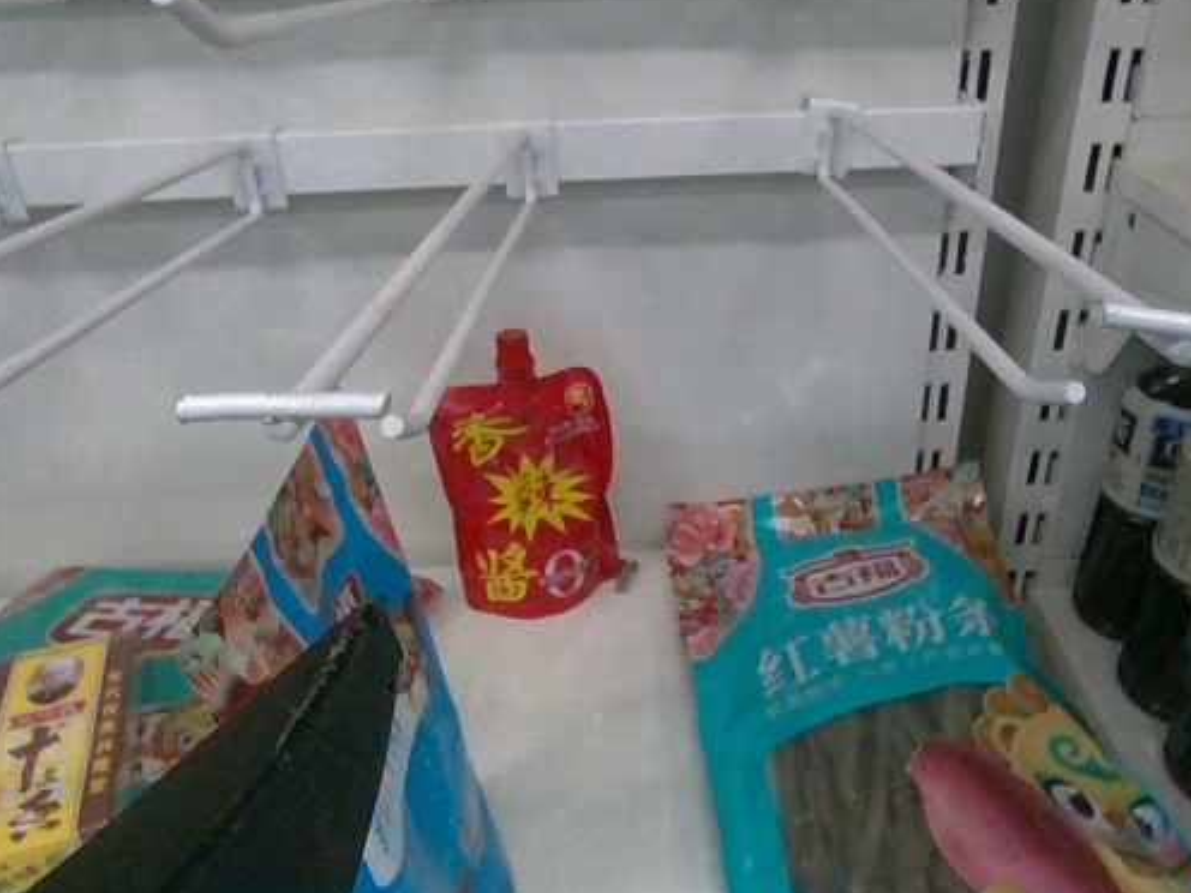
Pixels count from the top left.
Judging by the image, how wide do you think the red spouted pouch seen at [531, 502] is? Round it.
9 cm
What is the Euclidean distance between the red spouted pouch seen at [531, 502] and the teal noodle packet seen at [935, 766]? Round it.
25 cm
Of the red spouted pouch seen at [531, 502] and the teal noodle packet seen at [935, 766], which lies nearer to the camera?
the teal noodle packet
